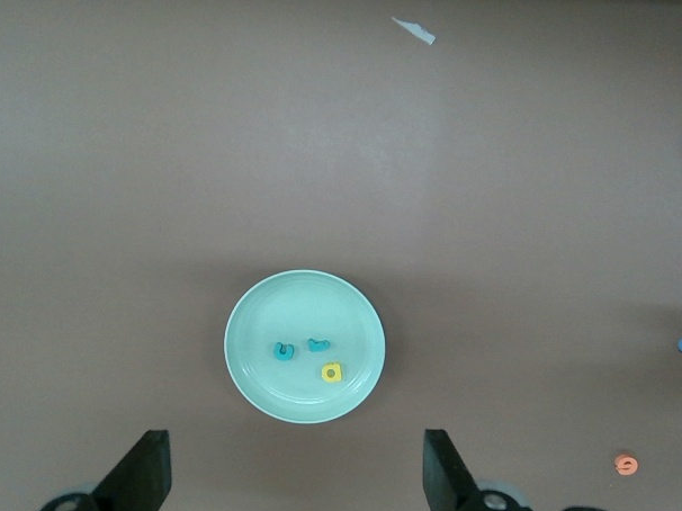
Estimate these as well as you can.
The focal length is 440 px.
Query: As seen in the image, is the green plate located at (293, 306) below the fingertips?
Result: No.
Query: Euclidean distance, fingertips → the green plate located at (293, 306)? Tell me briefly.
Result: 0.39 m, roughly.
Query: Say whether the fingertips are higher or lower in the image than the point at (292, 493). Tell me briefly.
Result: The fingertips are higher in the image.
